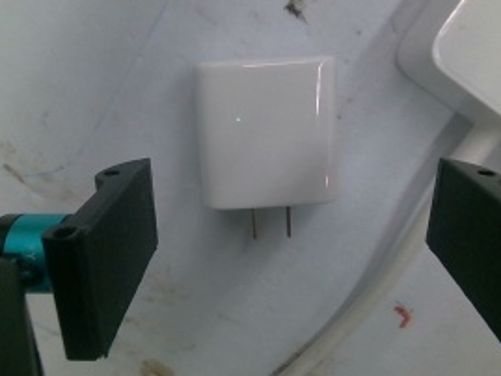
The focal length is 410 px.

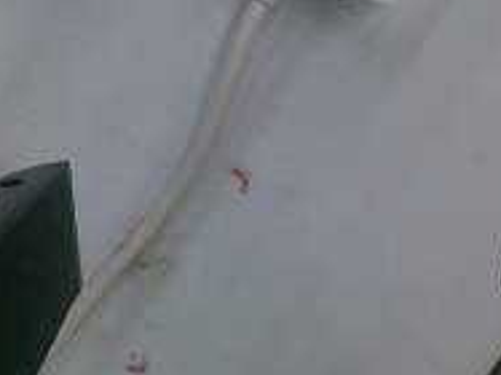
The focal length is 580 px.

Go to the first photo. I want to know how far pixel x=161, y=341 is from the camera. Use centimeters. about 18 cm
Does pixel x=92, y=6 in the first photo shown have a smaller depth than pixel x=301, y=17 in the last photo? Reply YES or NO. YES
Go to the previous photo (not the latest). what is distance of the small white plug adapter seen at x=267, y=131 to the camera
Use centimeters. about 14 cm
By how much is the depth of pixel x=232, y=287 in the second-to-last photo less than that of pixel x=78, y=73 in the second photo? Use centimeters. 6 cm
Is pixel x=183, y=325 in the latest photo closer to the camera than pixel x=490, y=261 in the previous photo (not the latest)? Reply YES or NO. NO
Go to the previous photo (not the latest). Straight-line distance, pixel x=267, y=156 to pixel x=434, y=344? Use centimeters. about 12 cm
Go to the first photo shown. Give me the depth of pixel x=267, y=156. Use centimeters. about 14 cm
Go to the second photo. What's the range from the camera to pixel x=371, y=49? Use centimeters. about 24 cm
